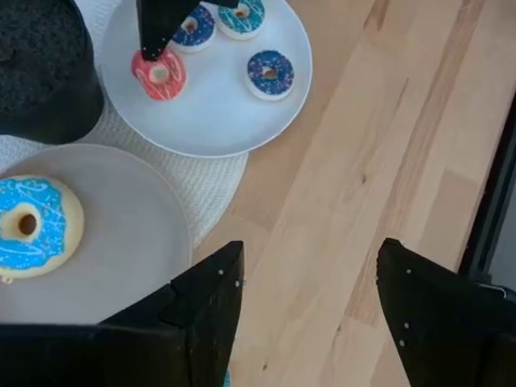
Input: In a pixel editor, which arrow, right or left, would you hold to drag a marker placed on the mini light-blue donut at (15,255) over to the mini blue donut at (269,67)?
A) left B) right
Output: B) right
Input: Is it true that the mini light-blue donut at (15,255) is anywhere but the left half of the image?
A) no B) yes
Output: A) no
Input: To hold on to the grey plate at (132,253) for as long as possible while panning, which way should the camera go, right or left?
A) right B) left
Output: B) left
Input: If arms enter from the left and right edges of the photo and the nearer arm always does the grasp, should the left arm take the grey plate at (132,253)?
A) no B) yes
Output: B) yes
